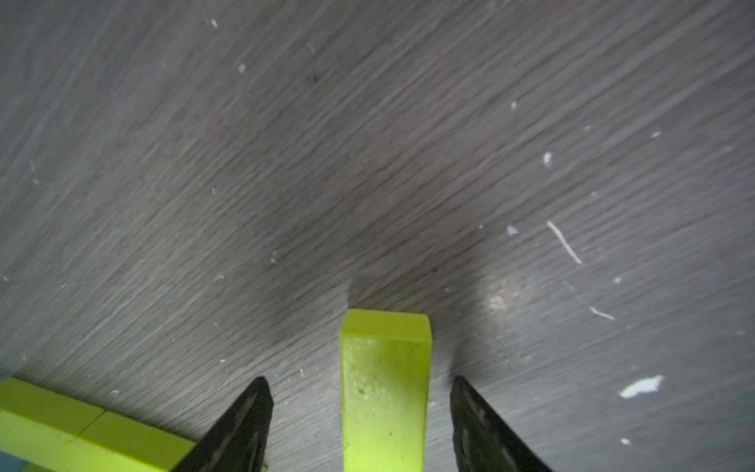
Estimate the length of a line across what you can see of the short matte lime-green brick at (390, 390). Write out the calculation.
True span ≈ 2.7 cm
Edges: (341, 390), (427, 390)
Span in pixels = 427 − 341 = 86 px
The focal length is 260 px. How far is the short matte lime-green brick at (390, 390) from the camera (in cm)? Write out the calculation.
Depth = focal length × true span / span in pixels = 260 × 2.7 / 86 = 8.2 cm
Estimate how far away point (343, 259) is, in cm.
9.4
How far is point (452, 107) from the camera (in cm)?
7.6
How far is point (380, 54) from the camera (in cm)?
7.5
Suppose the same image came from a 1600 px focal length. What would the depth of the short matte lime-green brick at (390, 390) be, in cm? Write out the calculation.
Depth = focal length × true span / span in pixels = 1600 × 2.7 / 86 = 50.2 cm
